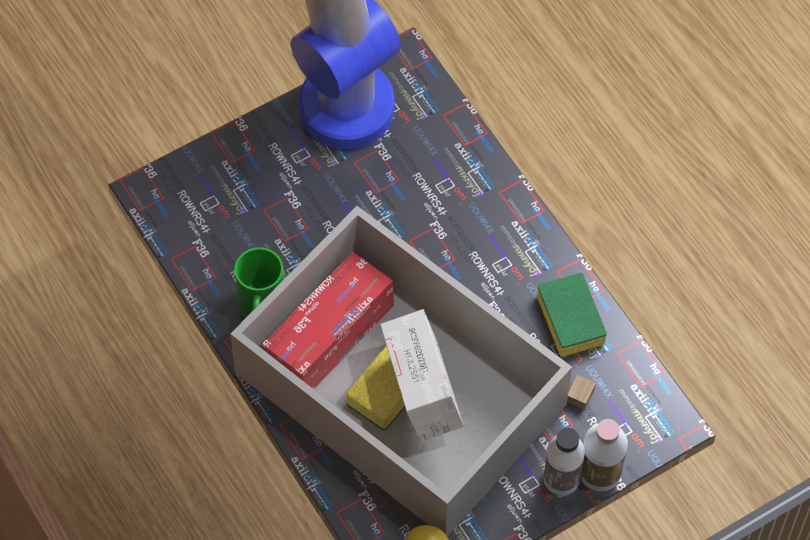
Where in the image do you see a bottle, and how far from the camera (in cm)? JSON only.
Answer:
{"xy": [564, 462], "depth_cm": 339.2}

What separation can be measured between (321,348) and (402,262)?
0.17 metres

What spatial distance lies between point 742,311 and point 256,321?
1323 millimetres

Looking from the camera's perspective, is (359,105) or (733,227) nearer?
(359,105)

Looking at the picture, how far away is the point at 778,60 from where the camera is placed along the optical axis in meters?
4.78

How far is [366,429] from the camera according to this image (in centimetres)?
351.9

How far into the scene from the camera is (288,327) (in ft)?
11.52

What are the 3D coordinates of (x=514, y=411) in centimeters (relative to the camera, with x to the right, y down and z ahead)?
(15.0, 19.4, 353.4)

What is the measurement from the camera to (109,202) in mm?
4626

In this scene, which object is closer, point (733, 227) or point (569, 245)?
point (569, 245)

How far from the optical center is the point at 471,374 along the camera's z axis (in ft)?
11.68

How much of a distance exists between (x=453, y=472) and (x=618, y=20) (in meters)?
1.56

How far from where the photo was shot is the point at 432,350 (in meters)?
3.42

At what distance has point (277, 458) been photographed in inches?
172.96

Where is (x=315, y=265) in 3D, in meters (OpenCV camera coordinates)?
(-0.122, -0.006, 3.530)

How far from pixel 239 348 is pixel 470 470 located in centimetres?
36.3

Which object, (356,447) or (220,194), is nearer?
(356,447)

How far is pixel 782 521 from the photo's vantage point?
287.3 cm
